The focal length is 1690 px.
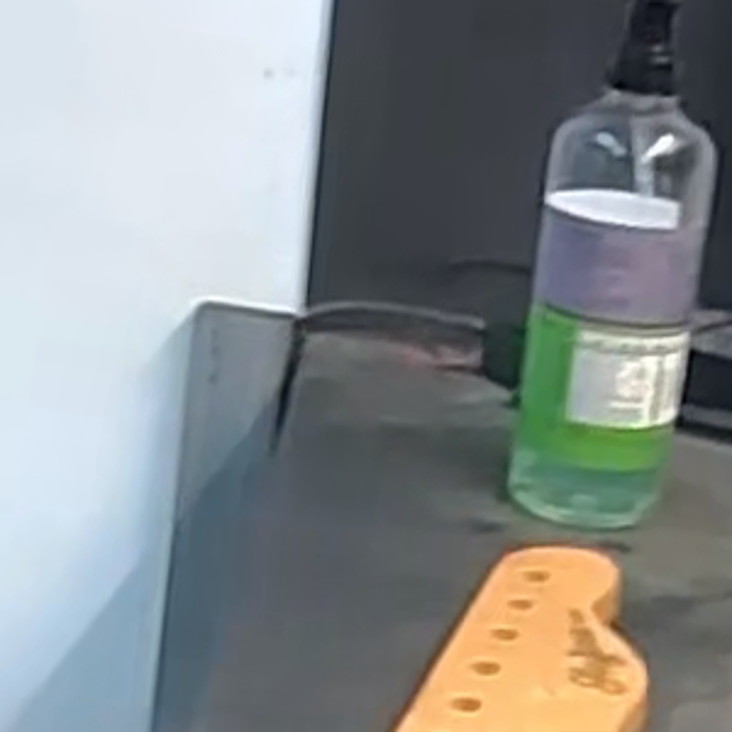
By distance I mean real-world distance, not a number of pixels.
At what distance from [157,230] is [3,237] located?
0.103m

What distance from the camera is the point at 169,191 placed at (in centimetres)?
105.6

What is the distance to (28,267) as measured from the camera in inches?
43.27

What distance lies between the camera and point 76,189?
3.537 feet

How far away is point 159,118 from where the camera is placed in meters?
1.035

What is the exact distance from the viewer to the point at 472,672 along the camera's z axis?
0.525 metres

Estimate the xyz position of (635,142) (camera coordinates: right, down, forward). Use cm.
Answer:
(10.6, -8.8, 66.5)

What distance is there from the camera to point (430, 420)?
2.682 ft

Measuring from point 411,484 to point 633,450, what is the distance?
9.8cm

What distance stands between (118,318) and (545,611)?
584 mm

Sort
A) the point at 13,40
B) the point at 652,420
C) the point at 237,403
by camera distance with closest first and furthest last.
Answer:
the point at 652,420 < the point at 237,403 < the point at 13,40

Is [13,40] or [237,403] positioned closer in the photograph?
[237,403]

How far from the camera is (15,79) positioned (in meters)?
1.052

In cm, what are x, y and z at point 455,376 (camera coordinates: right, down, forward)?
(4.6, 0.6, 88.0)

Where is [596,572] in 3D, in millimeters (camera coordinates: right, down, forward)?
(81, 73, 590)

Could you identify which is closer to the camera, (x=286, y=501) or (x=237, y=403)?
(x=286, y=501)

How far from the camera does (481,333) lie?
0.901 m

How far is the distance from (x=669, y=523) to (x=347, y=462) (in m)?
0.148

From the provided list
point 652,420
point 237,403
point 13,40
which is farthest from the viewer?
point 13,40

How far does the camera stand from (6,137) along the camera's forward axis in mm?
1073

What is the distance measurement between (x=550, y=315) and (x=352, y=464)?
123 mm

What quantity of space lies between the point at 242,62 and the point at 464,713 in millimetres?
552
